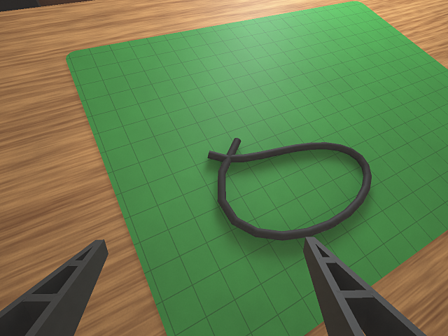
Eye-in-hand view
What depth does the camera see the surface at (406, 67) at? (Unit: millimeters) 326 mm
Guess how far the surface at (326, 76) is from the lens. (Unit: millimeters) 295 mm
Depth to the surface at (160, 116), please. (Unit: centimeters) 23 cm
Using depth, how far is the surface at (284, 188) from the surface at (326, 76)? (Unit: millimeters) 160 mm
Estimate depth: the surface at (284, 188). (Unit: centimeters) 21 cm
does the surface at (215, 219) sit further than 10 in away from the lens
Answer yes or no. no
